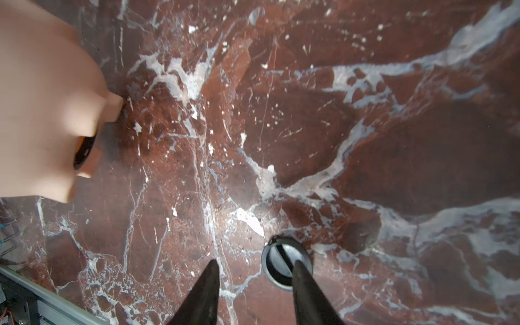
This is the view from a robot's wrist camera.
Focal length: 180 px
In the left-right direction, the peach piggy bank seen at (58, 103) is displaced from the claw by 11.6 cm to the left.
The peach piggy bank seen at (58, 103) is at a depth of 10.7 cm.
In the camera picture, the vertical way to aim at the peach piggy bank seen at (58, 103) is up.
